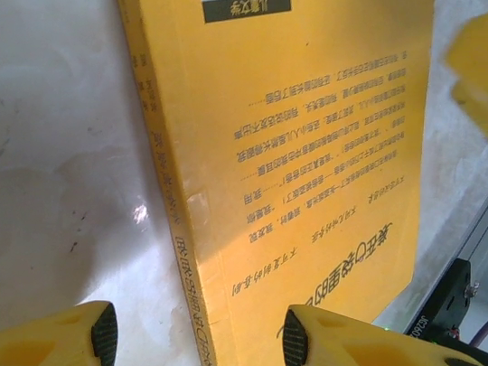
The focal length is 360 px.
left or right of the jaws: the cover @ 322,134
Right
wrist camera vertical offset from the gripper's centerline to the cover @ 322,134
33 mm up
